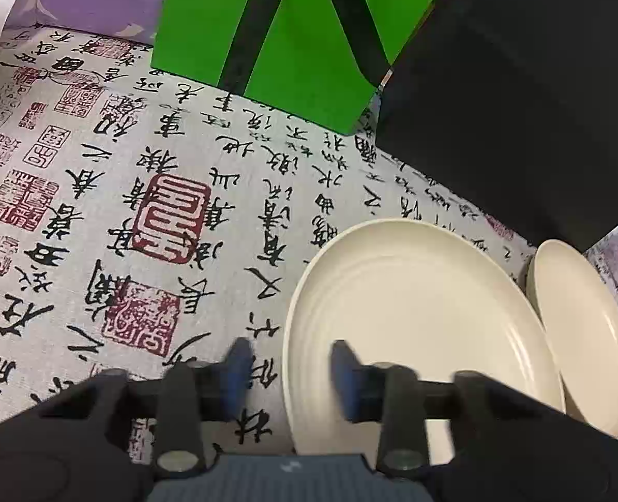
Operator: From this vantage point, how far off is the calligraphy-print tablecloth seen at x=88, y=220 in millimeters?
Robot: 179
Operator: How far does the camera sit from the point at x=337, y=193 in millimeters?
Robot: 267
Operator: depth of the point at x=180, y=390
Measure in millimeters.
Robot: 83
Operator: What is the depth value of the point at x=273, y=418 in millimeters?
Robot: 166
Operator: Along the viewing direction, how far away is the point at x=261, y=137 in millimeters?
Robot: 264
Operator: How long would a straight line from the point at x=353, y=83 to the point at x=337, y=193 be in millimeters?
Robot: 93
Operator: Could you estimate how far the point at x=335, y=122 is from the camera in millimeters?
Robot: 309
